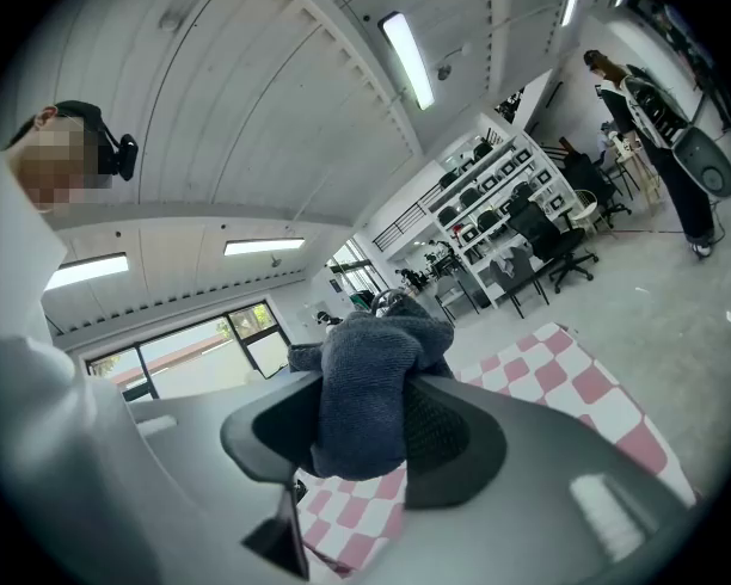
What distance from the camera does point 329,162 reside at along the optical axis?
6.647ft

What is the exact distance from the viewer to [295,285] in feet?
13.90

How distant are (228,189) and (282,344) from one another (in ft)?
9.82

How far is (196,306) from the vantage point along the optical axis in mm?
2363

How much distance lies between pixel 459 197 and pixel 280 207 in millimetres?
2594

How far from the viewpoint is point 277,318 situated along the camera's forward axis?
11.928ft

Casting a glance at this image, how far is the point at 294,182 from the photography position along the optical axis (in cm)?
198.4

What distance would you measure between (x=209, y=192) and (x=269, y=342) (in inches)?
112.50

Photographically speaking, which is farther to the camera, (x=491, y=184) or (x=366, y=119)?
(x=491, y=184)

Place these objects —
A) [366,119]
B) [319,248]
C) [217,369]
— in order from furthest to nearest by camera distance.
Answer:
[319,248]
[217,369]
[366,119]

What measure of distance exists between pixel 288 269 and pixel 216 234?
2.20 metres

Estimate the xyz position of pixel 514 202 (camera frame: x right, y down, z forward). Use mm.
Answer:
(1901, -1127, 1765)

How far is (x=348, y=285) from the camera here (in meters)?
5.42

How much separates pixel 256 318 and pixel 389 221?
17.741ft

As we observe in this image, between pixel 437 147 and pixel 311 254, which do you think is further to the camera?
pixel 311 254

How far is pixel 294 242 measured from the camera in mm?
2517

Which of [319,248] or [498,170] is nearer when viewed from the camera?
[498,170]

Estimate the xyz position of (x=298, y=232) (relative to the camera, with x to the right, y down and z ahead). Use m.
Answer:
(-1.210, -1.076, 3.023)

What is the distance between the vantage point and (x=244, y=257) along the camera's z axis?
8.566 feet

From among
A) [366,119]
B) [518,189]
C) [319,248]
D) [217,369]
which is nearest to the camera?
[366,119]

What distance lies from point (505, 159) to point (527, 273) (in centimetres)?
186.9

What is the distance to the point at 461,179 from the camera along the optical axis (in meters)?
2.13

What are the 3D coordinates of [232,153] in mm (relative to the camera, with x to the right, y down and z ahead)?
(-1226, -1267, 1162)
